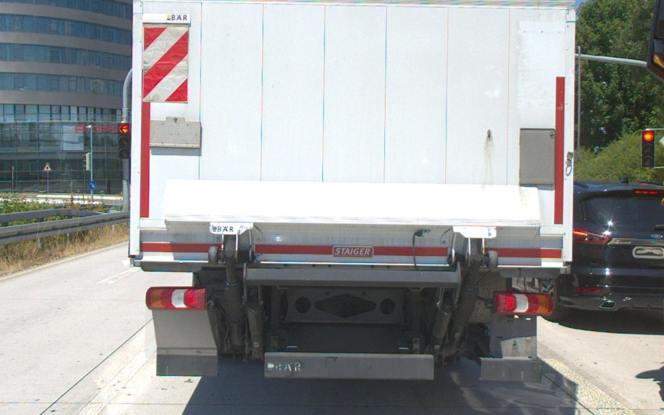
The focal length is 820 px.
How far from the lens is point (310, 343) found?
5.17 m

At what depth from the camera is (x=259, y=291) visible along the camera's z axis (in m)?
6.79

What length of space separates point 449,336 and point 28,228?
1292cm

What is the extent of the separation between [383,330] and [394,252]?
76 cm

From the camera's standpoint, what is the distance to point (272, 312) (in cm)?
486

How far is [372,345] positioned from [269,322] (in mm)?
668

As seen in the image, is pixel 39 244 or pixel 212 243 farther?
pixel 39 244

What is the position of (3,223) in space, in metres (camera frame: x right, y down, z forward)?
(-6.28, 0.28, 15.55)

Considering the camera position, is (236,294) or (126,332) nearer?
(236,294)

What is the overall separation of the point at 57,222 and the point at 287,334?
16115mm

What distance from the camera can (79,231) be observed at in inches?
756

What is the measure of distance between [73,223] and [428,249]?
15.7 meters

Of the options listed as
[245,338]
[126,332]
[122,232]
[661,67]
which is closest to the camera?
[245,338]

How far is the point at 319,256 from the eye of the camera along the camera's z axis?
4673 millimetres

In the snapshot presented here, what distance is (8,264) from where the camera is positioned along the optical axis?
14757mm

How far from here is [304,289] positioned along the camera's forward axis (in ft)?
16.8

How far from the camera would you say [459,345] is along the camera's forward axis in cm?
508

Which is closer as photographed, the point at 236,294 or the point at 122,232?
the point at 236,294

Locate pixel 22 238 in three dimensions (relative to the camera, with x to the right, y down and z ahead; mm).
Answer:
(-5961, 563, 15671)

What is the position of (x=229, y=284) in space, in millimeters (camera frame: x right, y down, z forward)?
(-864, 618, 6912)

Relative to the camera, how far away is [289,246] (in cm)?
463

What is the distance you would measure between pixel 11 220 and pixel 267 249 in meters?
12.6

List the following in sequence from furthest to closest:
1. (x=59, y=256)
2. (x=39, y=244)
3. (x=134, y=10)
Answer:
(x=39, y=244) > (x=59, y=256) > (x=134, y=10)
